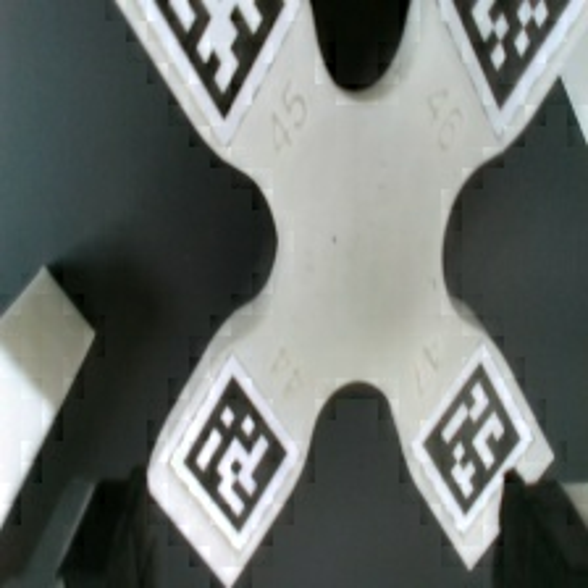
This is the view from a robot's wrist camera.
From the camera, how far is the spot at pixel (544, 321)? Around 6.1 inches
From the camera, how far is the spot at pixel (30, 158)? Around 5.2 inches
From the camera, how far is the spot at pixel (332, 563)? Around 6.7 inches
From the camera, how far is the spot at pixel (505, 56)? Around 3.7 inches
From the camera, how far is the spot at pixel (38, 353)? Around 4.8 inches
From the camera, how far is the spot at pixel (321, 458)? Around 6.3 inches
